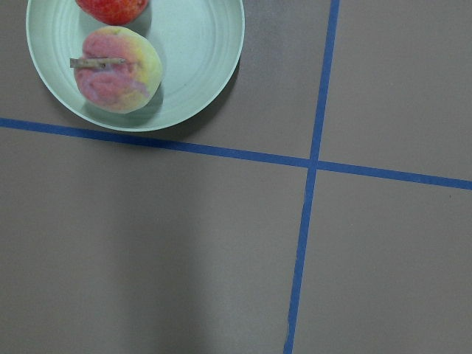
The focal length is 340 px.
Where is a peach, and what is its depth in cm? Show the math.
Pixel: (116, 86)
Edge pixels: (99, 107), (136, 33)
Span in pixels = sqrt((136 - 99)**2 + (107 - 33)**2) = 83 px
Actual span ~ 7.8 cm
Distance from the camera = focal length * actual span / span in pixels = 340 * 7.8 / 83 = 32.0 cm
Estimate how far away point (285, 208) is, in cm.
39.6
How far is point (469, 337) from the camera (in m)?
0.407
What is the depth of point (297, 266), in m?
0.397
